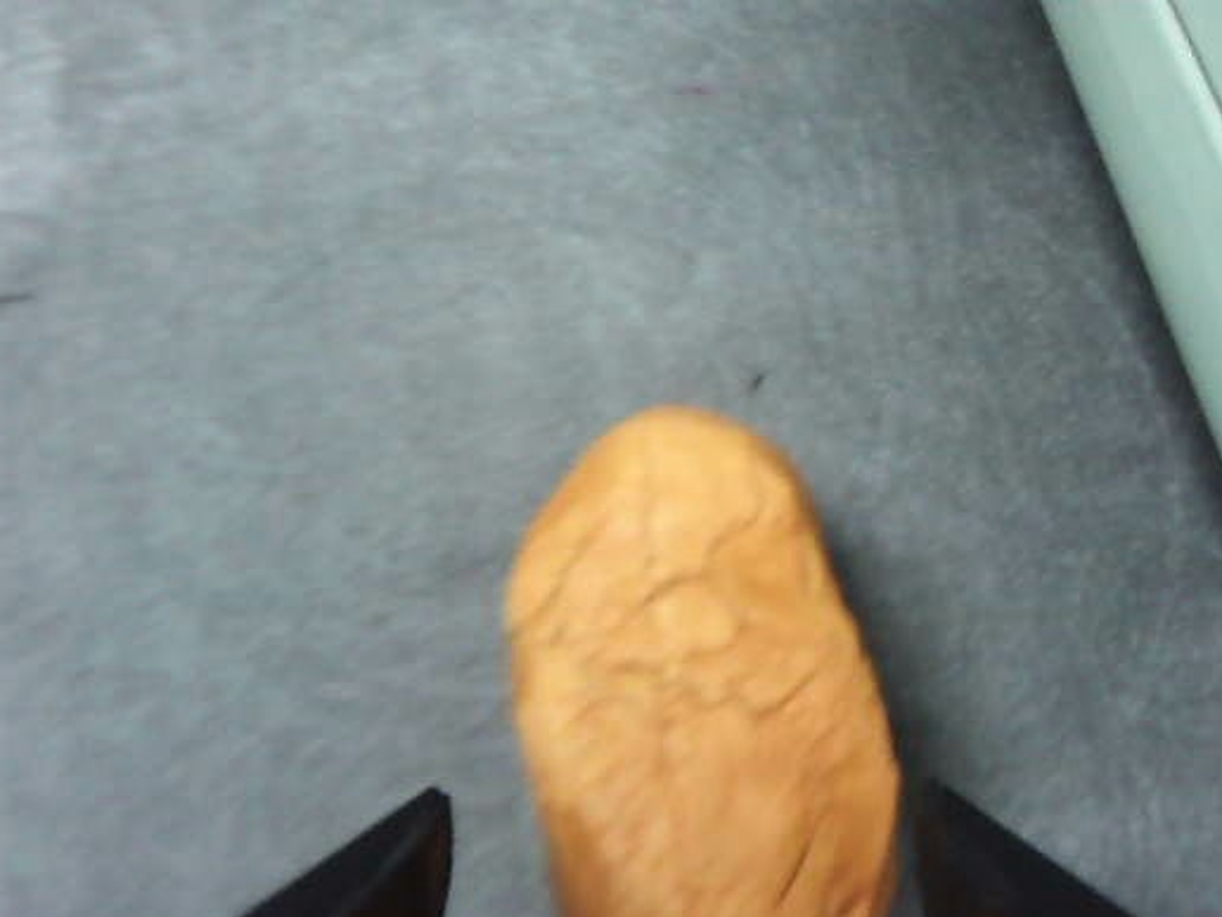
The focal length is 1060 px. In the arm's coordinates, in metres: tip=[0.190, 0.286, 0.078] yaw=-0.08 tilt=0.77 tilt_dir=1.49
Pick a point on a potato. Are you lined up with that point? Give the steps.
Potato: at (702, 733)
Where the gripper would land if lowered vertically: (689, 835)
Gap right in the image ≈ 0.002 m
Gap up in the image ≈ 0.013 m
Image right, in the arm's axes = (cos(yaw), sin(yaw)) = (cos(-0.08), sin(-0.08)) = (0.997, -0.080)
Image up, in the arm's axes = (-sin(yaw), cos(yaw)) = (0.080, 0.997)
Move = gap right × image right + gap up × image up = 0.002 × (0.997, -0.080) + 0.013 × (0.080, 0.997) = (0.003, 0.013) m
Target = tip + move = (0.190, 0.286) + (0.003, 0.013) = (0.193, 0.299) m
Distance to move = √(0.003² + 0.013²) = 0.013 m
Lined up (within 0.02 m)? 0.013 < 0.02, so yes
